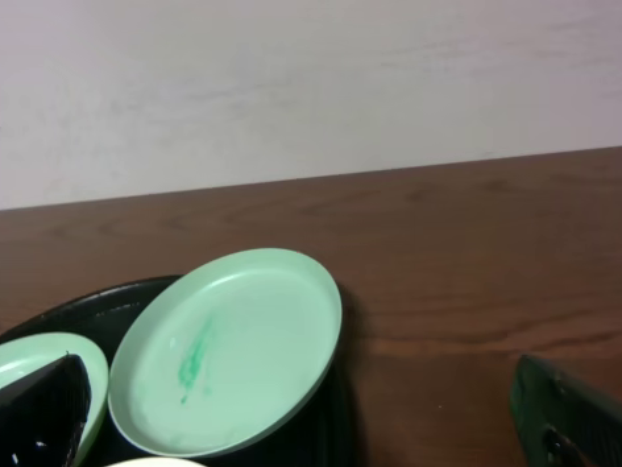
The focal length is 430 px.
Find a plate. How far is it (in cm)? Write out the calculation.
Position in the image: (224, 354)
Edges: (121, 433), (330, 277)
Size in pixels = √((330 - 121)² + (433 - 277)²) = 261 px
Real size ≈ 17.7 cm
Depth = focal length × real size / size in pixels = 430 × 17.7 / 261 = 29.2 cm
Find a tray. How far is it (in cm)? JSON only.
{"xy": [310, 449], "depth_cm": 25.5}
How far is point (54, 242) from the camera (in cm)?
63.3
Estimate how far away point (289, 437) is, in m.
0.263
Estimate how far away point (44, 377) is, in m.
0.081
